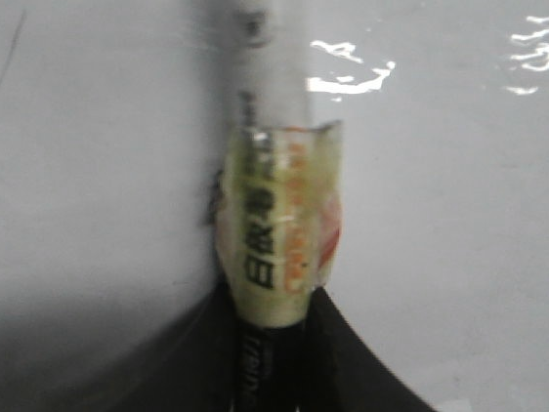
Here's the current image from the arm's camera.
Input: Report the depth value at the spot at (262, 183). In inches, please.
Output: 3.3
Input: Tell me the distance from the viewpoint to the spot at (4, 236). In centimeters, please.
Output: 10.9
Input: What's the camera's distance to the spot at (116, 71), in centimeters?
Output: 10.2
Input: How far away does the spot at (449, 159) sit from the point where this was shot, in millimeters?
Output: 123
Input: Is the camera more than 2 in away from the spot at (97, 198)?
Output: Yep.
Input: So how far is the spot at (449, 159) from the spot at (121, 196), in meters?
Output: 0.081
